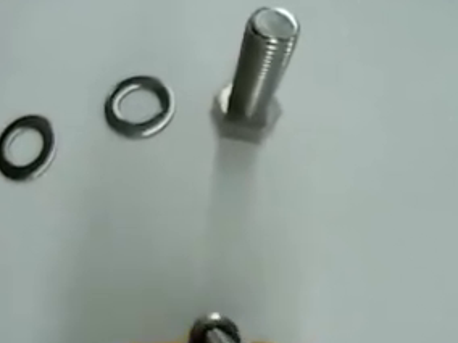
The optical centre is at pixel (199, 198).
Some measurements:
Taking the camera as the origin, where is the small washer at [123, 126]? Express it as x, y, z in inches along x right, y down, z forward.
Answer:
-1.6, -1.3, 6.3
How many inches is the large bolt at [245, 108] from the camera along each axis? The axes are x right, y down, z forward; give signed x, y, z.
Answer:
0.7, -1.5, 5.8
